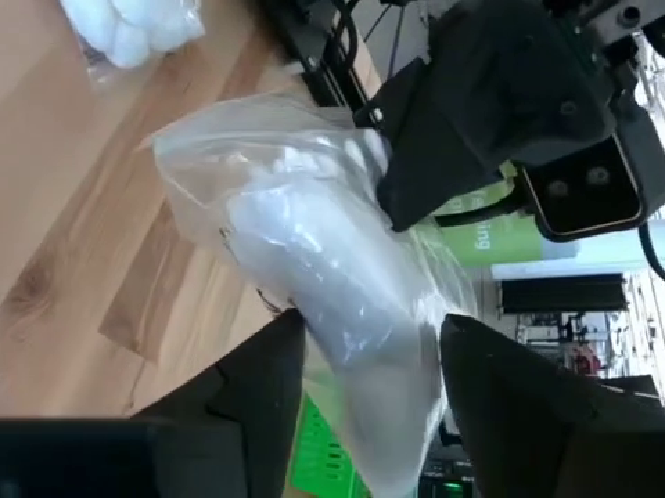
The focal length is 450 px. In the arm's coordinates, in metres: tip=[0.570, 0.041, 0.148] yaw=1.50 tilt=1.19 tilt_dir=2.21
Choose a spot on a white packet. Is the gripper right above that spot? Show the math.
White packet: at (330, 298)
Where the gripper would land: (373, 326)
Gap right in the picture ≈ -0.007 m
Gap up in the picture ≈ 0.006 m
Picture right, in the arm's axes = (cos(yaw), sin(yaw)) = (cos(1.50), sin(1.50)) = (0.071, 0.997)
Picture up, in the arm's axes = (-sin(yaw), cos(yaw)) = (-0.997, 0.071)
Move = gap right × picture right + gap up × picture up = -0.007 × (0.071, 0.997) + 0.006 × (-0.997, 0.071) = (-0.006, -0.007) m
Target = tip + move = (0.570, 0.041) + (-0.006, -0.007) = (0.564, 0.034) m
Length of the move = √((-0.006)² + (-0.007)²) = 0.009 m
Lined up (within 0.02 m)? 0.009 < 0.02, so yes
